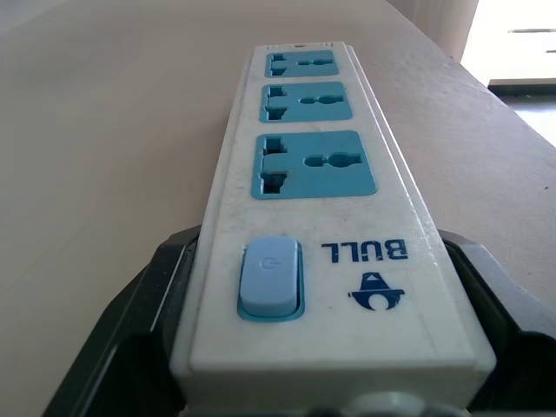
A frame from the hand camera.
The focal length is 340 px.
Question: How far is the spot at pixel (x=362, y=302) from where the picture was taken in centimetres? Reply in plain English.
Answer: 6.5 centimeters or so.

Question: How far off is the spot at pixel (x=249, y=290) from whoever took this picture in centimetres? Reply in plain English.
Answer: I'd estimate 6.4 centimeters.

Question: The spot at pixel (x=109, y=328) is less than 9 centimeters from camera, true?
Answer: yes

